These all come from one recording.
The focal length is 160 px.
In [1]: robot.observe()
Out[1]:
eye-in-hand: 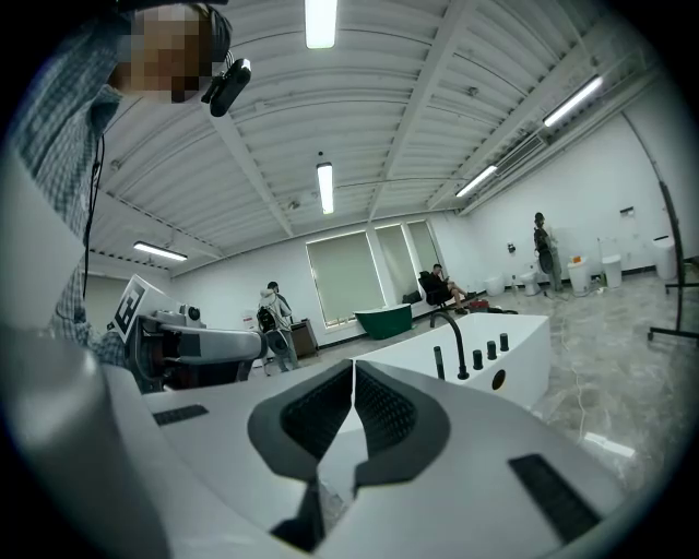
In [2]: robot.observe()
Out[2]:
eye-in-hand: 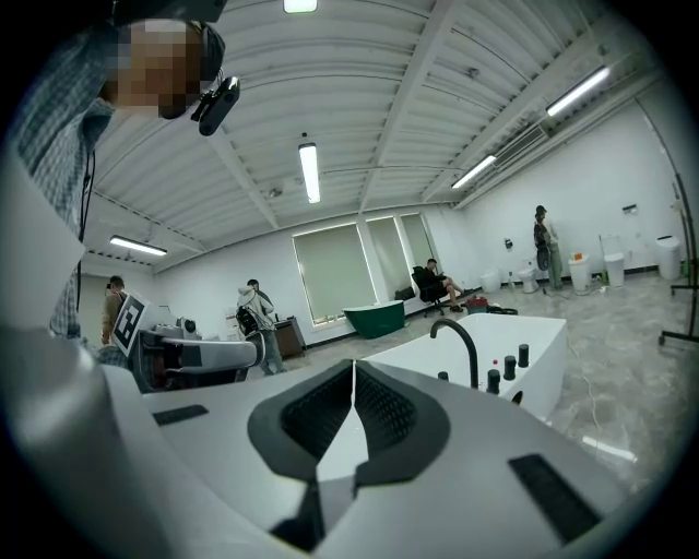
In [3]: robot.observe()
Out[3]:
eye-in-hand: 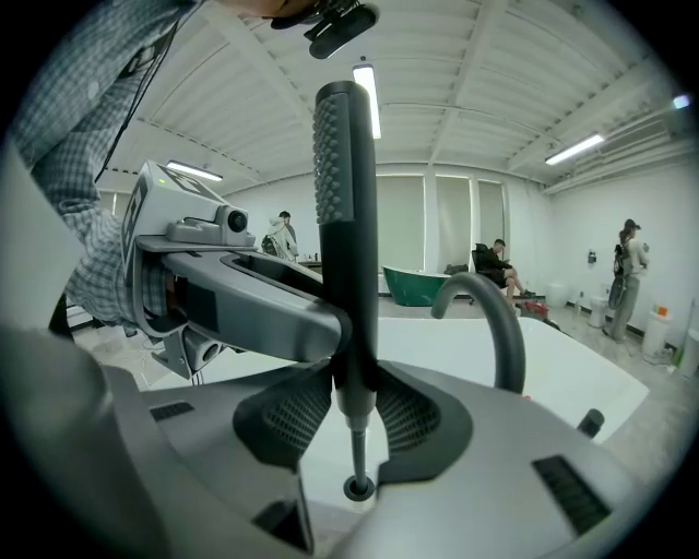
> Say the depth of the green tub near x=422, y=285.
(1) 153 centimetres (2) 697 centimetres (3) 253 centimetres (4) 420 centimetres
(3) 253 centimetres
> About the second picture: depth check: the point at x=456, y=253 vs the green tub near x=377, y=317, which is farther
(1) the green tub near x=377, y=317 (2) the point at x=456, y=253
(2) the point at x=456, y=253
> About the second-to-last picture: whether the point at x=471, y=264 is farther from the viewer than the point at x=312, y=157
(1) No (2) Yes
(2) Yes
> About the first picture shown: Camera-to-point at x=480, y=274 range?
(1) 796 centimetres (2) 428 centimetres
(2) 428 centimetres
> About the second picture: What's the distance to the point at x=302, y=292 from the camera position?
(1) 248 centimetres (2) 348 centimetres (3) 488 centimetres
(2) 348 centimetres
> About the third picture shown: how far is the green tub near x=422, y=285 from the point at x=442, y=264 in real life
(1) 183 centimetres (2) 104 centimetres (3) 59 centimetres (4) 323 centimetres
(2) 104 centimetres
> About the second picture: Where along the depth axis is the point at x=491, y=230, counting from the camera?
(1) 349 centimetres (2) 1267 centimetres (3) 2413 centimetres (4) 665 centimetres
(1) 349 centimetres
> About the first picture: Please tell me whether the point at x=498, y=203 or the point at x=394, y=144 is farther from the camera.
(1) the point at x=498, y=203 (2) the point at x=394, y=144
(1) the point at x=498, y=203
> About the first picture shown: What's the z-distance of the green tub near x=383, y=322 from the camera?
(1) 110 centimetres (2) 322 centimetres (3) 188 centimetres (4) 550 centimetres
(2) 322 centimetres
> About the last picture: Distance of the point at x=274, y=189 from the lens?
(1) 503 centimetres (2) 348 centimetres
(2) 348 centimetres
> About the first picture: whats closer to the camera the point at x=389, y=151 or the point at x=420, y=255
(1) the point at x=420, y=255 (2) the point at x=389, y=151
(2) the point at x=389, y=151
